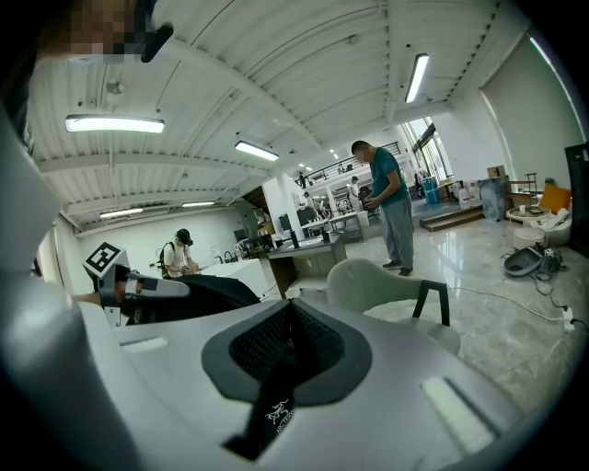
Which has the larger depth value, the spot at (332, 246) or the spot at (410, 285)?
spot at (332, 246)

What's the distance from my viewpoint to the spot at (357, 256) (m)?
2.61

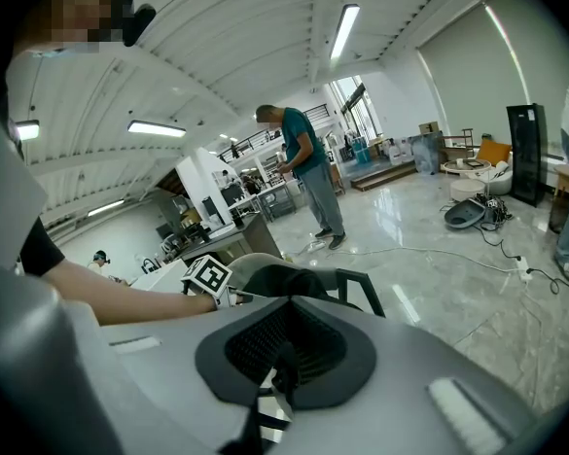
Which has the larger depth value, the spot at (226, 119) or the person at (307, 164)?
spot at (226, 119)

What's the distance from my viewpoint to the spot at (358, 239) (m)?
1.59

